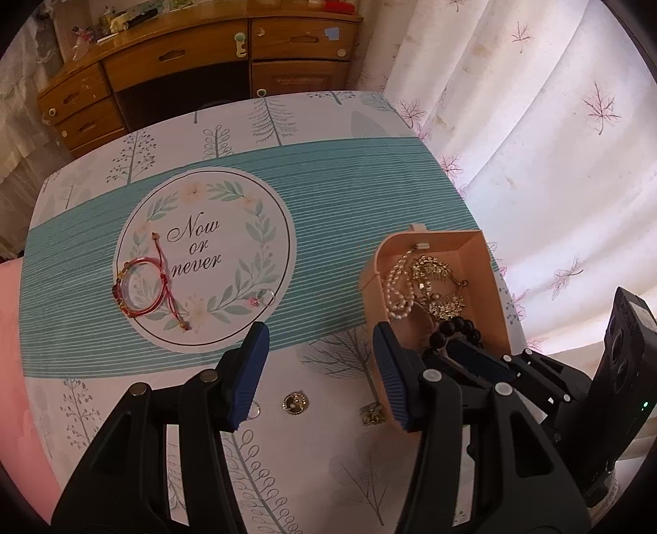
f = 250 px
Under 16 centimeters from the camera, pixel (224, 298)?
No.
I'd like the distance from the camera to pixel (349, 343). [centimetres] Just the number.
21.1
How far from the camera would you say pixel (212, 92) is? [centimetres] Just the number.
66.9
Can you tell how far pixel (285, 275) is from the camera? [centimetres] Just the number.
22.9
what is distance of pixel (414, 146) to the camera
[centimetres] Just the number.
33.4
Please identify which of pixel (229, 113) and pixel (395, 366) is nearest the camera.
pixel (395, 366)
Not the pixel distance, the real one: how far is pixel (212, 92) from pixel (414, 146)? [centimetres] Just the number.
73.2
